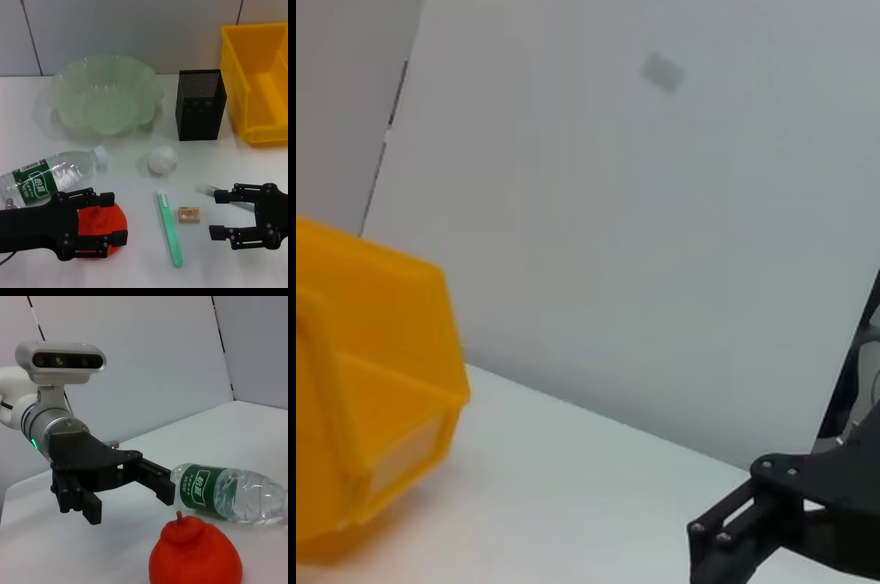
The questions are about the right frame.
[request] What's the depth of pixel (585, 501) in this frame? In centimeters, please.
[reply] 65.3 cm.
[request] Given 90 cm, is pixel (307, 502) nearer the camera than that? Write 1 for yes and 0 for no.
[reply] 1
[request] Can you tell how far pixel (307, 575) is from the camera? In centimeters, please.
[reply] 46.3 cm.
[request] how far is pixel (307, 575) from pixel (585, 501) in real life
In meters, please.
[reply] 0.224 m.
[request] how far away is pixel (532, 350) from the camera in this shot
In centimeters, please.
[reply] 88.8 cm.
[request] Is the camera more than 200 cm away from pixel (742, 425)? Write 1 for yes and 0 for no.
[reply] 0
